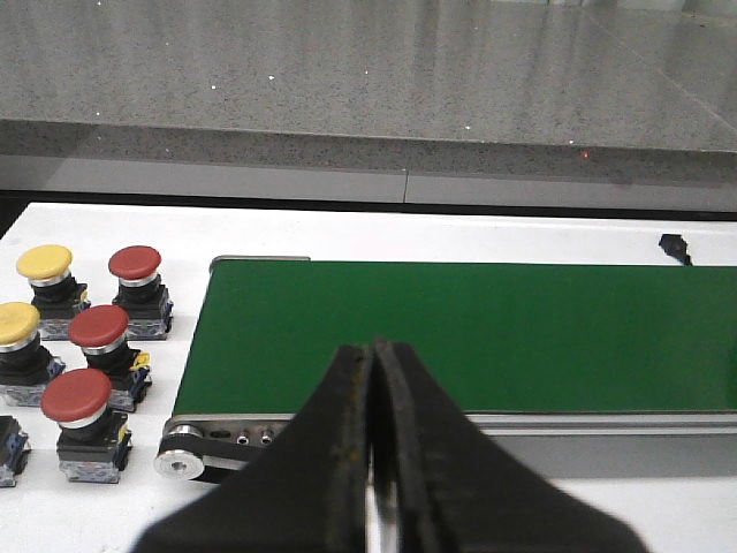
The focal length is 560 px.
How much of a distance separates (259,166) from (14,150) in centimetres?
25.0

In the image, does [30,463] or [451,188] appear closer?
[30,463]

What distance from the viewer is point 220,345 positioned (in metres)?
0.38

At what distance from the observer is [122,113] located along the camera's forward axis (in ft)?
1.94

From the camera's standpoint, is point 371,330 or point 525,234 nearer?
point 371,330

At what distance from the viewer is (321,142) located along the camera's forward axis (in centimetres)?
59.1

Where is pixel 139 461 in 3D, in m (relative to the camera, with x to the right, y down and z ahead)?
(-0.156, 0.143, 0.387)

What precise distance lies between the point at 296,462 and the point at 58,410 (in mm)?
315

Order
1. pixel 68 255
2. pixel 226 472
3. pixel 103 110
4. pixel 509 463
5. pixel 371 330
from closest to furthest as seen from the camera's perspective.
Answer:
pixel 509 463 < pixel 226 472 < pixel 371 330 < pixel 68 255 < pixel 103 110

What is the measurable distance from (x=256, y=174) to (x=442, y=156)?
20.4 cm

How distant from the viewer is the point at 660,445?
1.375 ft

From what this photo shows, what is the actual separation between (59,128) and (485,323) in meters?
0.46

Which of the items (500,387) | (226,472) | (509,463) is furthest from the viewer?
(500,387)

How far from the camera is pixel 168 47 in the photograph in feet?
2.53

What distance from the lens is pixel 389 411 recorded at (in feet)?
0.31

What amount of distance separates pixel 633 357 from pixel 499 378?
3.97 inches

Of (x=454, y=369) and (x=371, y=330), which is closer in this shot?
(x=454, y=369)

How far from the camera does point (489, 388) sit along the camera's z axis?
14.34 inches

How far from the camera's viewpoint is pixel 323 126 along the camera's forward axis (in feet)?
1.97

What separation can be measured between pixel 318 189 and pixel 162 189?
0.17 meters

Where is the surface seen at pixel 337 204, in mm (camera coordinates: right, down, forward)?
(-36, -53, 649)

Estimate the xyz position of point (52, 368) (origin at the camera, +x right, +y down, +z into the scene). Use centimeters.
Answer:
(-23.0, 8.5, 41.3)

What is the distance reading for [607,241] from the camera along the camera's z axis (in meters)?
0.63
